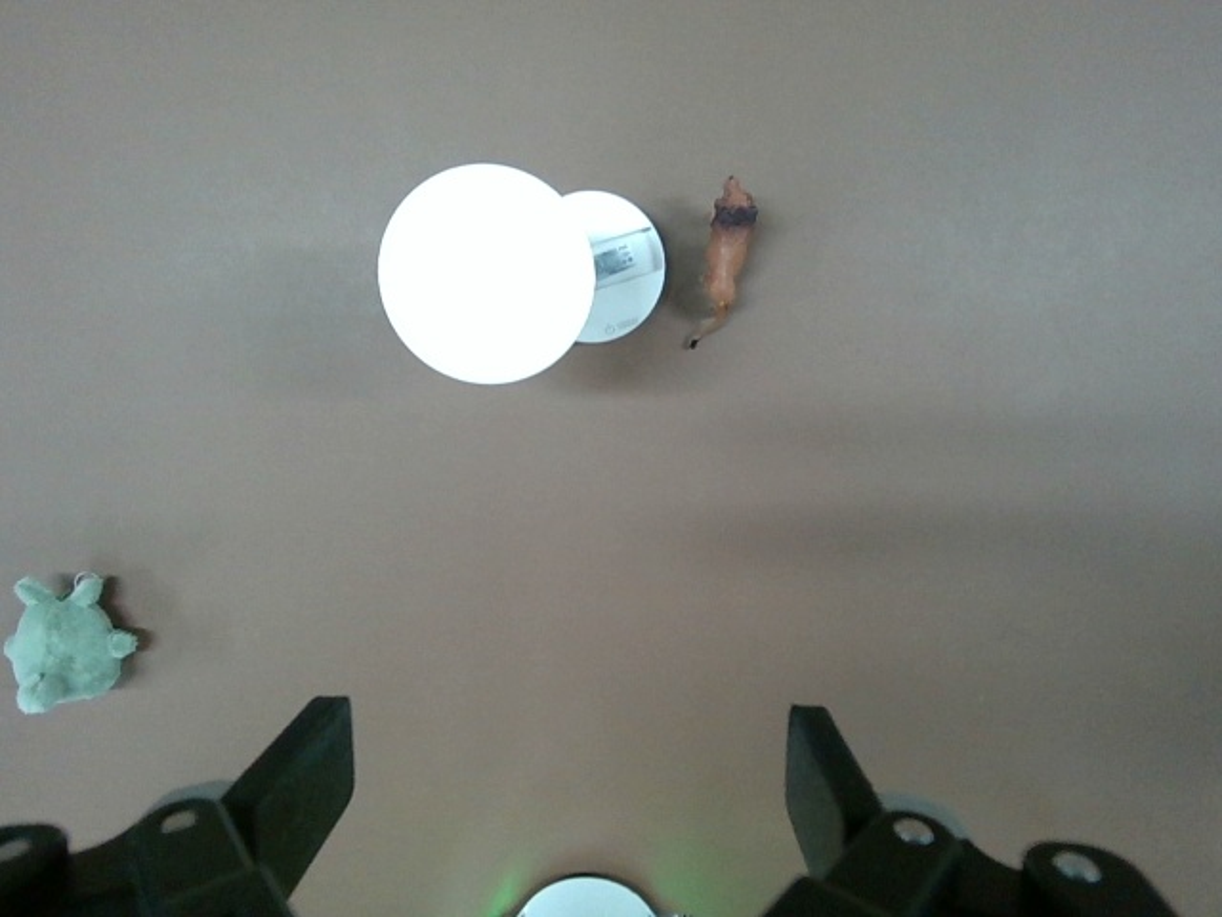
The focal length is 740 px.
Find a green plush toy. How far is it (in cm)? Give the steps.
Position in the image: (63, 644)
Endpoints: (58, 592), (85, 700)
Size in the image = √((85 − 58)² + (700 − 592)²) = 111 px
Physical size ≈ 9.9 cm
Distance = focal length × physical size / size in the image = 740 × 9.9 / 111 = 66.0 cm
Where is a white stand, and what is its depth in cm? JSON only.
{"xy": [489, 274], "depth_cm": 40.5}
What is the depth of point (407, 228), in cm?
39.6
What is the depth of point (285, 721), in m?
0.70
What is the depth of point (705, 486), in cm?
65.7
